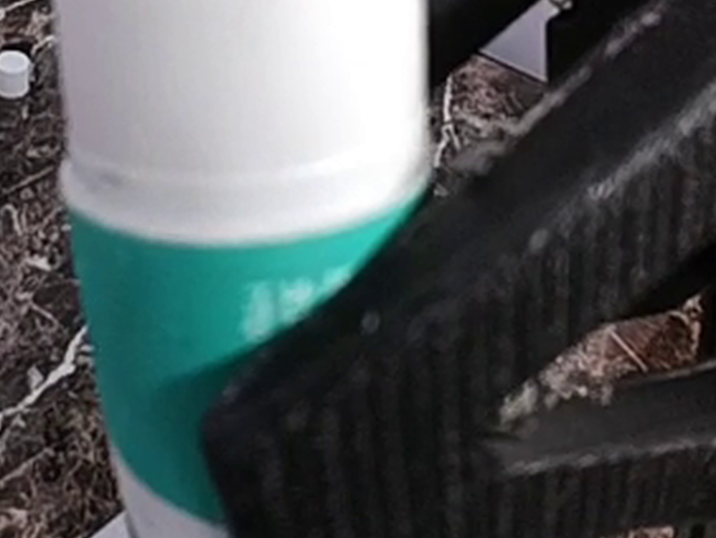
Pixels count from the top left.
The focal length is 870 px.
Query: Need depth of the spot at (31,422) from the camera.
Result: Around 39 centimetres.
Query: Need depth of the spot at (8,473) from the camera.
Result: Around 37 centimetres.
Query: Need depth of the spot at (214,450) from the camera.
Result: Around 5 centimetres.
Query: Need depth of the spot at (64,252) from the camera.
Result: Around 47 centimetres.
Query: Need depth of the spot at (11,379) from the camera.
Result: Around 40 centimetres.
